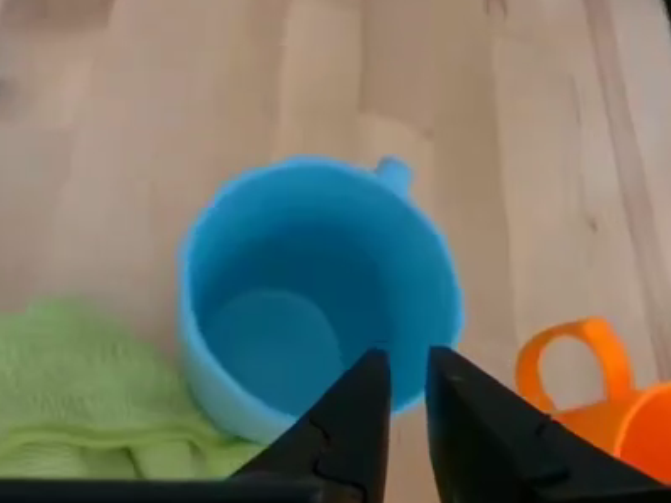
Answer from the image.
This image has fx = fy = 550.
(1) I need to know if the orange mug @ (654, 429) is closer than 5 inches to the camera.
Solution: No.
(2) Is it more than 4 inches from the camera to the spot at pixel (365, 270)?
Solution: Yes.
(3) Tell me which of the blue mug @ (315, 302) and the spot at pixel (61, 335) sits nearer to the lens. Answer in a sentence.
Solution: Weighing the blue mug @ (315, 302) against the spot at pixel (61, 335) for camera distance, the nearer is the spot at pixel (61, 335).
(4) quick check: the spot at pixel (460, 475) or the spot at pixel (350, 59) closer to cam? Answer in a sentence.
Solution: Between the spot at pixel (460, 475) and the spot at pixel (350, 59), the one closer to the camera is the spot at pixel (460, 475).
